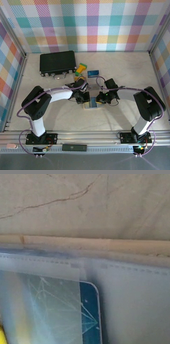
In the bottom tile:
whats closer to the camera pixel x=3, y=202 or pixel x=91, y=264 Pixel x=91, y=264.
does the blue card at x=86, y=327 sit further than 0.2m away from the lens No.
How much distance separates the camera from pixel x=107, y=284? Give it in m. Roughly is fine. 0.08m.
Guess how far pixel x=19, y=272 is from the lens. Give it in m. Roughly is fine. 0.11m.
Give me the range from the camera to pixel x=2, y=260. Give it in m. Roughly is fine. 0.12m.
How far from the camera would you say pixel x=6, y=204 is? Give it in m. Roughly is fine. 0.11m.
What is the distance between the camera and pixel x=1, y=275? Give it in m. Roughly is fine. 0.12m.
